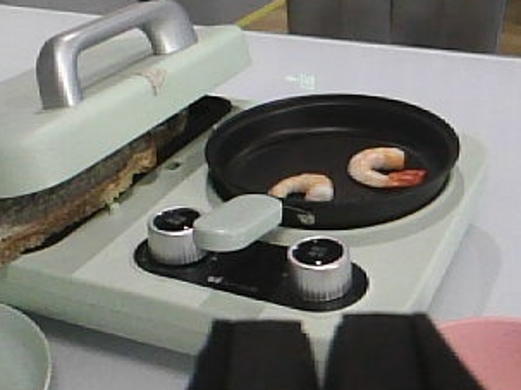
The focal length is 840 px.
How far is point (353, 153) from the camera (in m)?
0.58
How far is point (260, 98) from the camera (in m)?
0.82
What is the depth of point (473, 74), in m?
0.87
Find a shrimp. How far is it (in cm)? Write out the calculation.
Position in the image: (315, 186)
Edge pixels: (270, 188), (332, 188)
Apparent span = 332 - 270 = 62 px
Actual span: about 4.0 cm
Depth = focal length * actual span / apparent span = 840 * 4.0 / 62 = 54.2 cm
